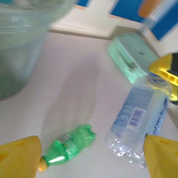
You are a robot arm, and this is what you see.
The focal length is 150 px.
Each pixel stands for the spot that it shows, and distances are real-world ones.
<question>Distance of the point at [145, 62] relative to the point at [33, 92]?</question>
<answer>approx. 20.1in</answer>
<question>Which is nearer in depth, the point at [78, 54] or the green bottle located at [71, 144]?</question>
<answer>the green bottle located at [71, 144]</answer>
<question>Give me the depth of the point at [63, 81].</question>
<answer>approx. 20.3in</answer>
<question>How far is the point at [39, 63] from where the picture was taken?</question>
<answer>approx. 20.0in</answer>
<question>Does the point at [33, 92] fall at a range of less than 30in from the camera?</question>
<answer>yes</answer>
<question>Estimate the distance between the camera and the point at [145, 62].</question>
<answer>approx. 26.6in</answer>
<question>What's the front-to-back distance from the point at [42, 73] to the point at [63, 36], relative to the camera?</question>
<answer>approx. 6.0in</answer>
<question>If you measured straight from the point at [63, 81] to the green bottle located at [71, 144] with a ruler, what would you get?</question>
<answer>approx. 9.2in</answer>
